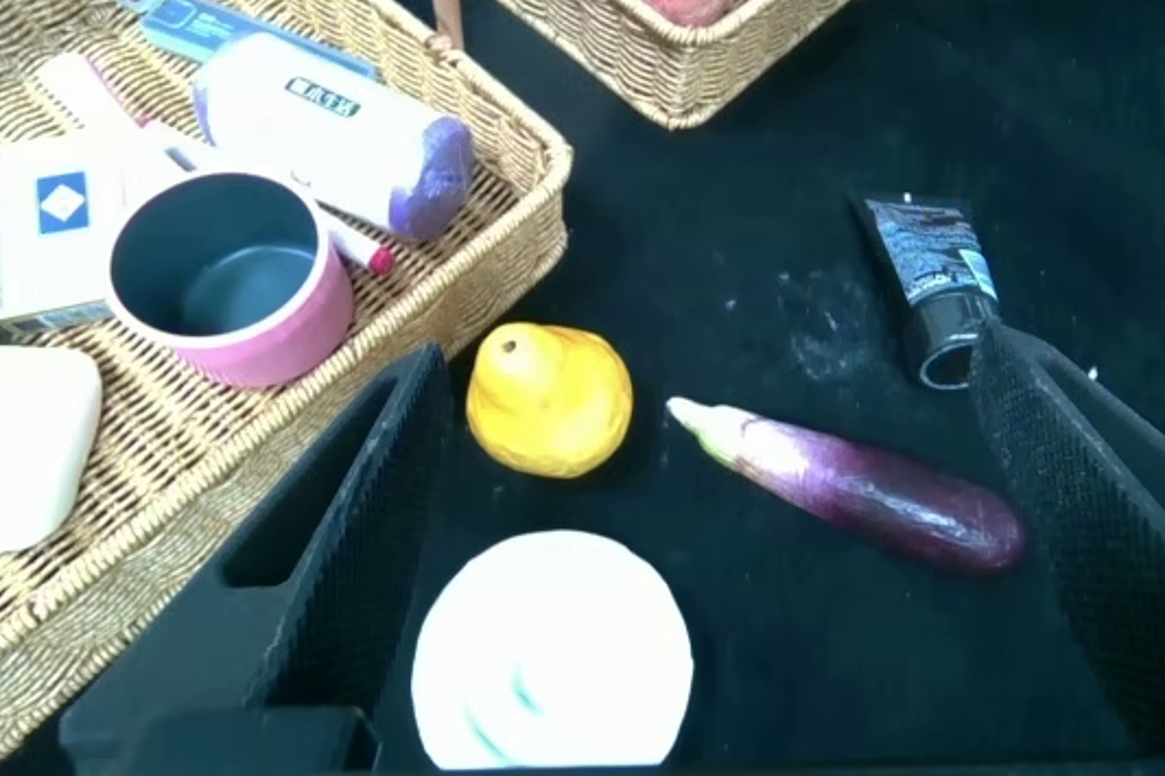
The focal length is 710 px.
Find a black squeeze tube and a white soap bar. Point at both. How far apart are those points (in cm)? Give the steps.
Black squeeze tube: at (925, 250), depth ≈ 37.6 cm
White soap bar: at (33, 383), depth ≈ 29.2 cm
Gap across the image ≈ 41.0 cm
Depth gap = 37.6 − 29.2 = 8.4 cm
Distance = √(gap across the image² + depth gap²) = √(41.0² + 8.4²) = 41.9 cm
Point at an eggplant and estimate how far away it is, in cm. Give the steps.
Location: (864, 488)
Edge pixels: (670, 407), (1021, 554)
Size in pixels = √((1021 − 670)² + (554 − 407)²) = 381 px
Actual size ≈ 17.1 cm
Distance = focal length × actual size / size in pixels = 710 × 17.1 / 381 = 31.9 cm
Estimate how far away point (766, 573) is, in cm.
32.7
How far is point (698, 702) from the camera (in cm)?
30.1
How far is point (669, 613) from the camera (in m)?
0.28
